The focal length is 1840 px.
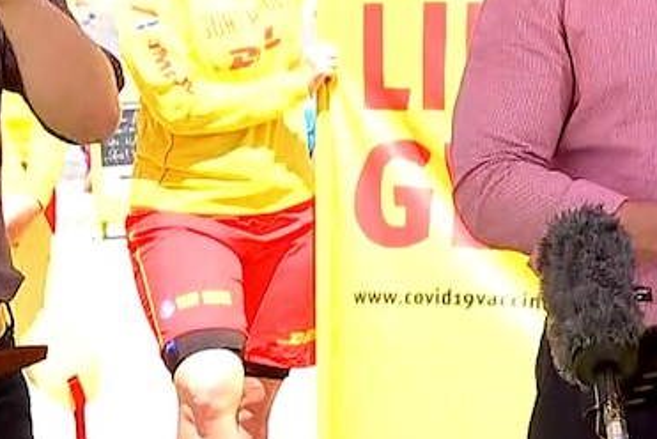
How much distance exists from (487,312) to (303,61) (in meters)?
0.74

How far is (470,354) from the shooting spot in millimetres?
4250

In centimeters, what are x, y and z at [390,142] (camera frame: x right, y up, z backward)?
(14, 18, -427)

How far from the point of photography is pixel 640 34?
255 cm

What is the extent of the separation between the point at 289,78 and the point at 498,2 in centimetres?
198

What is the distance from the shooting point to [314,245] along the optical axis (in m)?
4.74

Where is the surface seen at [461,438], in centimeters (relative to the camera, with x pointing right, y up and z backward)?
(31, -50, -428)

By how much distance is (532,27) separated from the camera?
2586 mm

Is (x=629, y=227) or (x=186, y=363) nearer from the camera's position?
(x=629, y=227)

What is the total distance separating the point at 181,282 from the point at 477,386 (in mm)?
856

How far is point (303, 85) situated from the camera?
14.6 ft

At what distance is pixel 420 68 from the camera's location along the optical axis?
4.24 meters

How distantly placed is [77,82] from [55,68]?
0.14ft

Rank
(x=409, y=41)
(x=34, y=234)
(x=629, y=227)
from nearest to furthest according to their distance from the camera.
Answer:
1. (x=629, y=227)
2. (x=409, y=41)
3. (x=34, y=234)

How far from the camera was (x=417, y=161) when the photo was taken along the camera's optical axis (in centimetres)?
427

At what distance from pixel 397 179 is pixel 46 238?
1226 millimetres

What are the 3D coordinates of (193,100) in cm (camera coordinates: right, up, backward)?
(-34, 31, -470)

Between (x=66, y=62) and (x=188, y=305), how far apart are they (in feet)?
6.92

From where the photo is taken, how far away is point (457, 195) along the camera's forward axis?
8.60ft

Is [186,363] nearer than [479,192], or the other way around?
[479,192]

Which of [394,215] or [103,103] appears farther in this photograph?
[394,215]

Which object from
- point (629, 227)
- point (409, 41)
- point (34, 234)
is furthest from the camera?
point (34, 234)

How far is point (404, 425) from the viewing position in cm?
430
